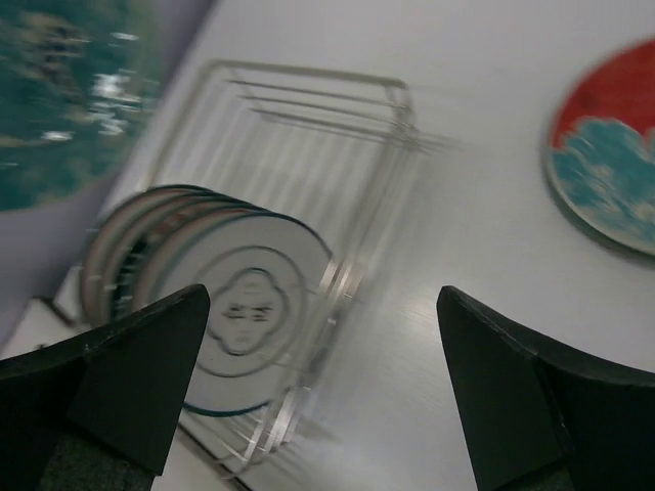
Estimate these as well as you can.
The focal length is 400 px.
> Length of the straight line joining the surface at (304, 286) and the surface at (525, 272)? [metres]
0.218
> Checking: how far is the surface at (486, 444) from the surface at (25, 360)? [metres]
0.106
> From this vantage point, how far off is the surface at (103, 57)? [metres]
0.270
> between the surface at (602, 220) and the surface at (25, 360) which is further from camera
surface at (602, 220)
> Of the surface at (304, 286) and the surface at (486, 444), which one is farther from the camera?
surface at (304, 286)
